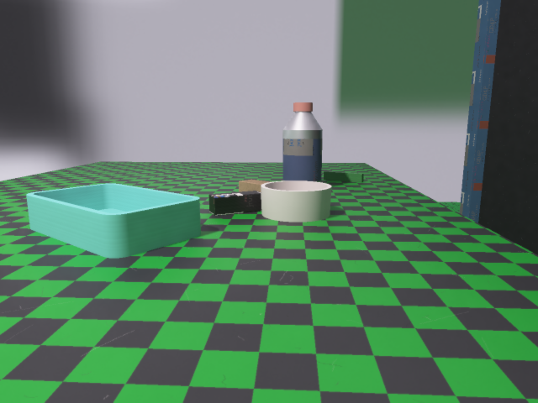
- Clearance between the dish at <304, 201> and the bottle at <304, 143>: 11.6cm
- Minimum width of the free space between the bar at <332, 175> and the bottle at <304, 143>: 8.5cm
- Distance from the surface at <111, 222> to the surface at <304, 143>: 35.9cm
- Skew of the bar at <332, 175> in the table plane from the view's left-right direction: 32°
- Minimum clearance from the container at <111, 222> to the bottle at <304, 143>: 25.1cm
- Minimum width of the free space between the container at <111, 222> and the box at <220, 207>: 5.8cm
